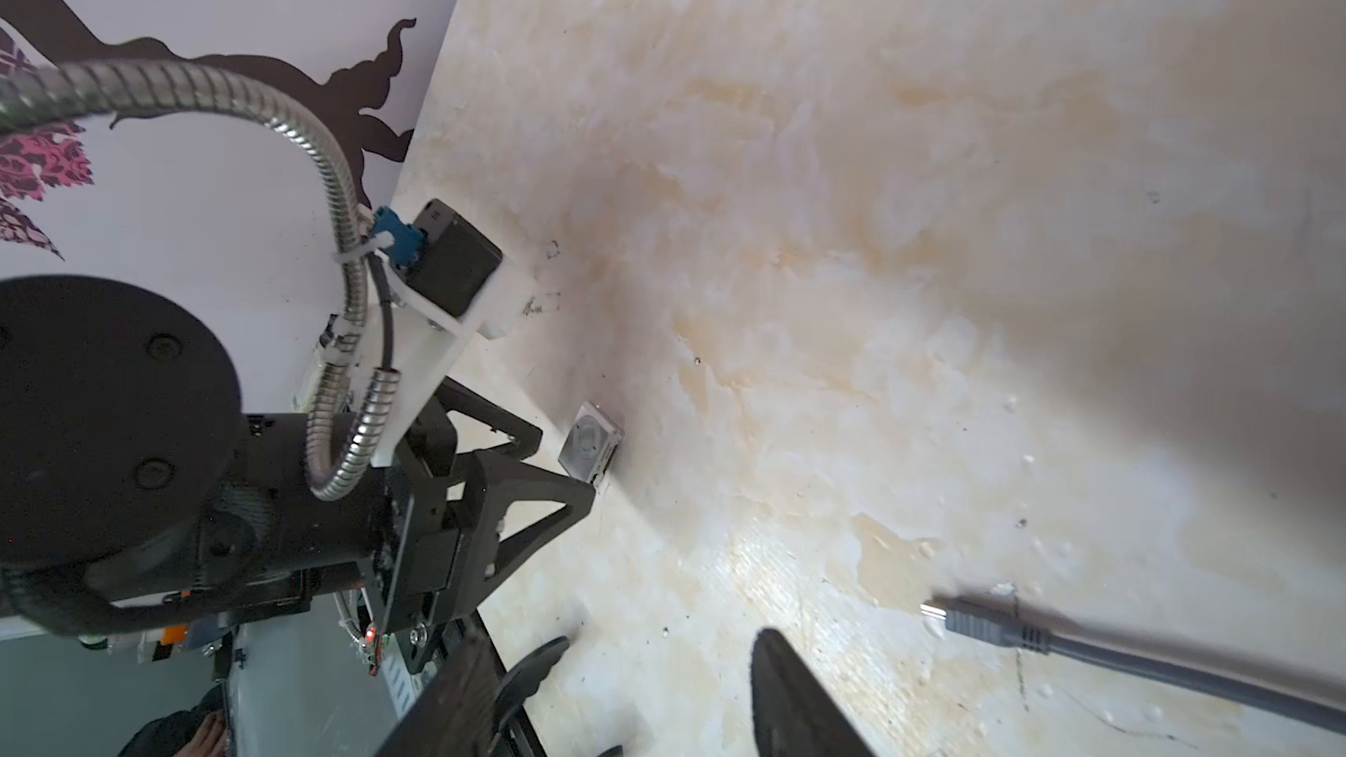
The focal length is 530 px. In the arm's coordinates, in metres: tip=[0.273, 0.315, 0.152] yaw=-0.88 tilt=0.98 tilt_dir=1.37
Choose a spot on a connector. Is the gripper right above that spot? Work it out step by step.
Connector: pixel (971, 620)
Going straight down, the gripper lands at: (882, 584)
Error right in the picture ≈ 0.028 m
Error up in the picture ≈ -0.007 m
Picture right, in the arm's axes = (cos(yaw), sin(yaw)) = (cos(-0.88), sin(-0.88)) = (0.637, -0.771)
Picture up, in the arm's axes = (-sin(yaw), cos(yaw)) = (0.771, 0.637)
Move = error right · picture right + error up · picture up = 0.028 · (0.637, -0.771) + (-0.007) · (0.771, 0.637) = (0.012, -0.026) m
Goal = tip + move = (0.273, 0.315) + (0.012, -0.026) = (0.285, 0.289) m
Distance to move = √(0.012² + (-0.026)²) = 0.029 m
Lined up (within 0.02 m)? 0.029 ≥ 0.02, so no
